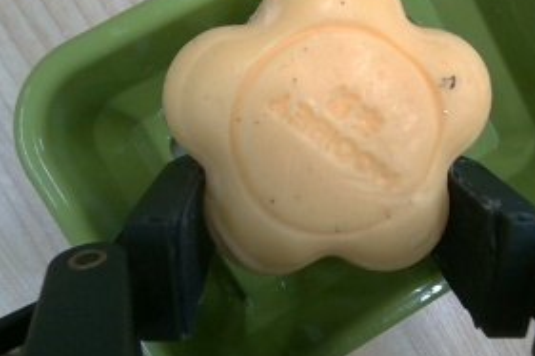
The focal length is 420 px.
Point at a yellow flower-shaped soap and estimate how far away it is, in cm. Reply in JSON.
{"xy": [326, 98], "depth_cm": 6.5}
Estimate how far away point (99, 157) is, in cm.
10.0
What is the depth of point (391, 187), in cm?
6.7
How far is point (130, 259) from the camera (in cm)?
6.1
